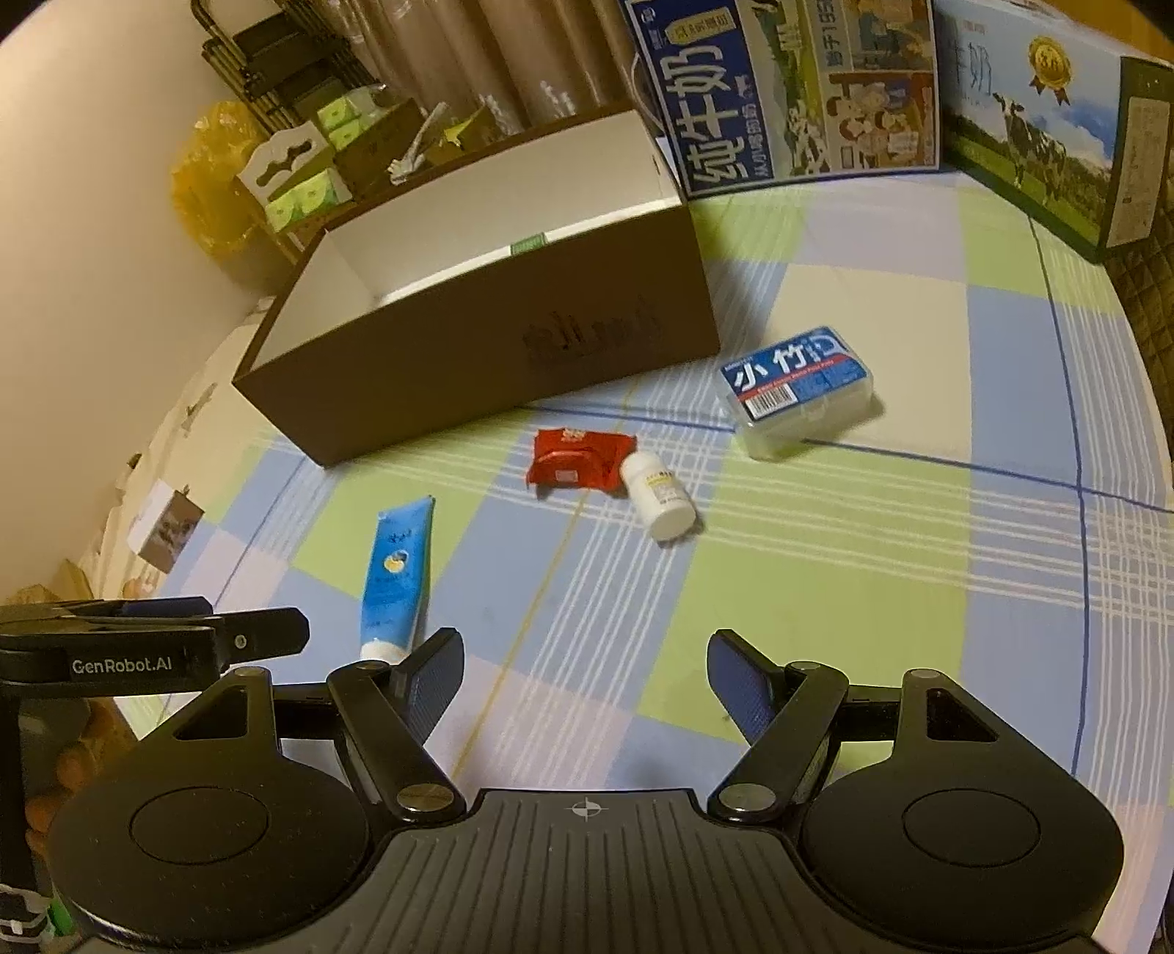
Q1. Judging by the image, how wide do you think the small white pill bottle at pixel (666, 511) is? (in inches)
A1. 1.1 inches

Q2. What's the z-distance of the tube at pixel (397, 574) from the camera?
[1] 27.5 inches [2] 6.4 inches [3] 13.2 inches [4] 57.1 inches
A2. [3]

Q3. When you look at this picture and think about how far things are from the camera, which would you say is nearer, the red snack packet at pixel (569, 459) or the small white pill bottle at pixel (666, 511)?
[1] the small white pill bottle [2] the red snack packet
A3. [1]

